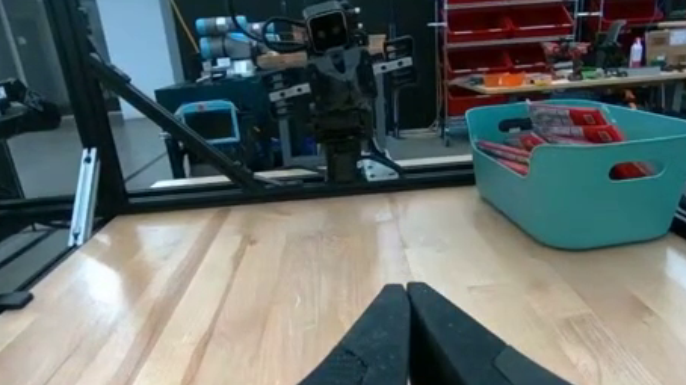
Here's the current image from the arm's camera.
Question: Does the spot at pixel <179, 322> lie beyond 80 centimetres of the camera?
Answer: No

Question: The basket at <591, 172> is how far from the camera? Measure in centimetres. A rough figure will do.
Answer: 47 centimetres

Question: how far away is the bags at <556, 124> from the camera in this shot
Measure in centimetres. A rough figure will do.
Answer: 61 centimetres

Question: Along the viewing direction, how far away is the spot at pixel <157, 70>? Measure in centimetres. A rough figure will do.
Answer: 497 centimetres

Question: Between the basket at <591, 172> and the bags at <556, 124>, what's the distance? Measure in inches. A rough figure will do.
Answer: 6 inches

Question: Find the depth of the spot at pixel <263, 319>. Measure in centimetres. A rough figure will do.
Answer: 44 centimetres

